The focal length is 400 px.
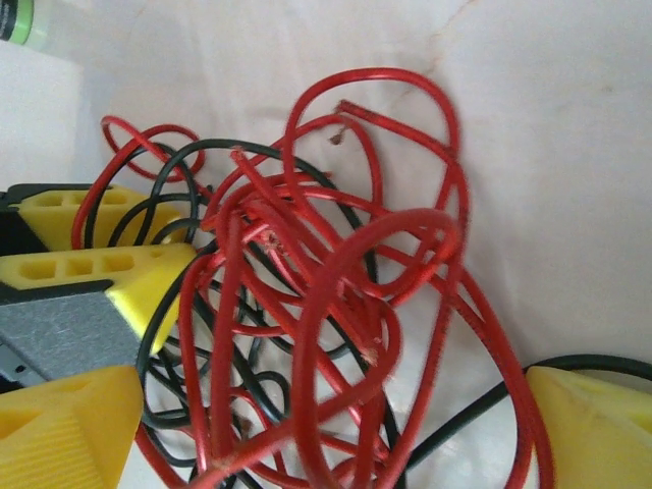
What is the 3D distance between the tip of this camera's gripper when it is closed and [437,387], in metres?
0.033

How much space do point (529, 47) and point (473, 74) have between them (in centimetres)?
1.4

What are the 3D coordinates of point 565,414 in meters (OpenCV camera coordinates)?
(0.047, 0.033, 0.077)

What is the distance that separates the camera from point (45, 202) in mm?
166

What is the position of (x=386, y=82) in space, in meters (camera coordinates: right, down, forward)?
(0.019, -0.048, 0.119)

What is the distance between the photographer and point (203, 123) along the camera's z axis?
0.178m

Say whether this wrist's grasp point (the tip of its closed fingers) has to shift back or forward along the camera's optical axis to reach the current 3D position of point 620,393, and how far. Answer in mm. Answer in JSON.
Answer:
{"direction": "back", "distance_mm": 17}

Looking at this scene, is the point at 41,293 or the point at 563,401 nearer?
the point at 563,401

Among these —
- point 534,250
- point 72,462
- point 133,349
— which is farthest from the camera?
point 133,349

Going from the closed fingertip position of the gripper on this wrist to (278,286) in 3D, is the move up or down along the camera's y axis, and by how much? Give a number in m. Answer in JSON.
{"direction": "up", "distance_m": 0.018}

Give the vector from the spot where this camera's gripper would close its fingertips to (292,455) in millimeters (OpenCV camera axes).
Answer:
(-12, 40, 45)

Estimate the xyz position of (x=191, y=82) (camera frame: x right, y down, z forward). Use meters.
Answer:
(-0.062, -0.075, 0.184)

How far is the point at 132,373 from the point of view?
92 millimetres

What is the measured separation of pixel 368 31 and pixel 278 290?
0.284 ft

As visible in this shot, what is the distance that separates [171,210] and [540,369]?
0.156 m

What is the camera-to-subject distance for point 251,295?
0.148 meters

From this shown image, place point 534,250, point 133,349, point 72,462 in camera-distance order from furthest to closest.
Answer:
1. point 133,349
2. point 534,250
3. point 72,462

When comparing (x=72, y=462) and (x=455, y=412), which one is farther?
(x=455, y=412)

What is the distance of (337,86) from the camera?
12.8 centimetres

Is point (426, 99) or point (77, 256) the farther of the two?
point (77, 256)

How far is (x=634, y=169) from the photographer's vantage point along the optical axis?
8.2cm

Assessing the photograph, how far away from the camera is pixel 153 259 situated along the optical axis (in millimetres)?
145

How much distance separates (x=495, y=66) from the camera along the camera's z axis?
9.9cm

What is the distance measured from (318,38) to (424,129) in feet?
0.179

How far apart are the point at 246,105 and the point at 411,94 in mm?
73

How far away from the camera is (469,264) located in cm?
10.3

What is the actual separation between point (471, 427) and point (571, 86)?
85mm
